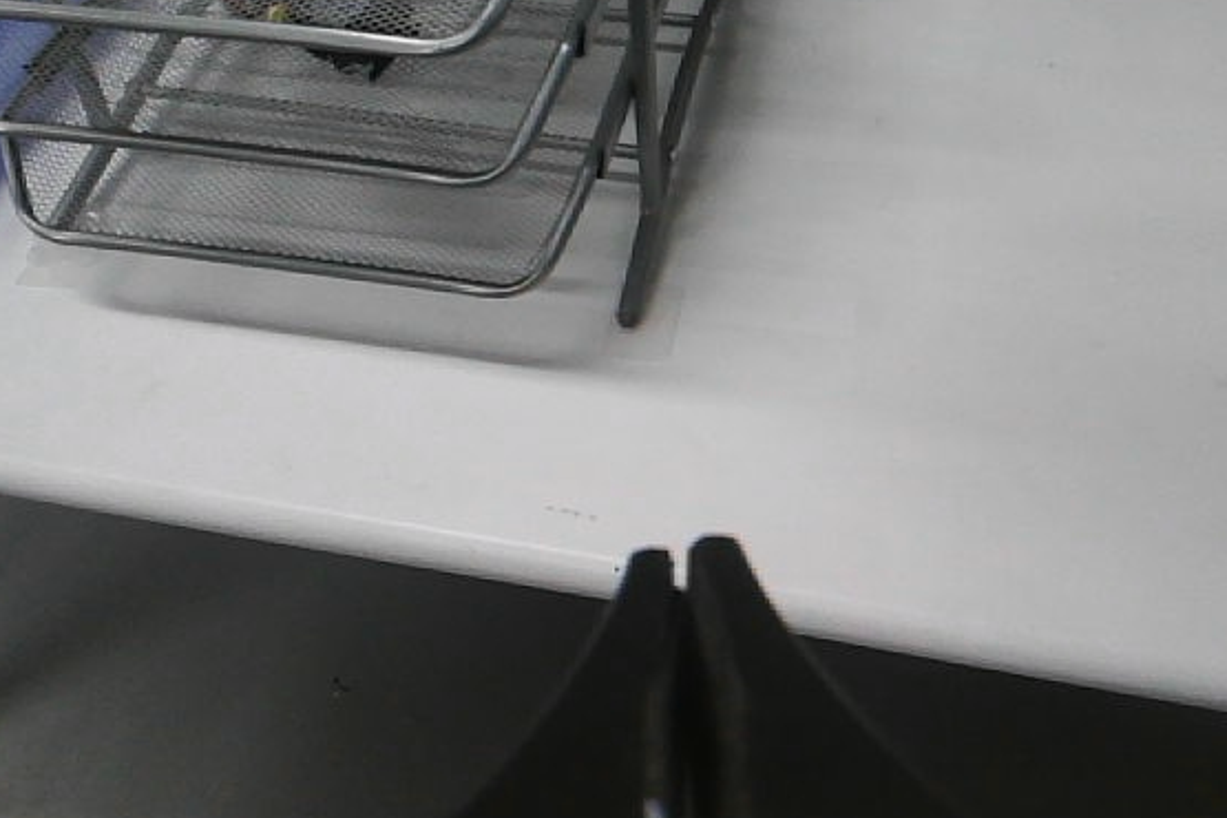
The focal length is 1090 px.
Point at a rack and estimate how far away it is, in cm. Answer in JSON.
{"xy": [432, 51], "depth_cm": 34.1}
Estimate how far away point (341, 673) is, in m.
1.20
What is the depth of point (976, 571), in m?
0.40
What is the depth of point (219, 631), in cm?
123.8
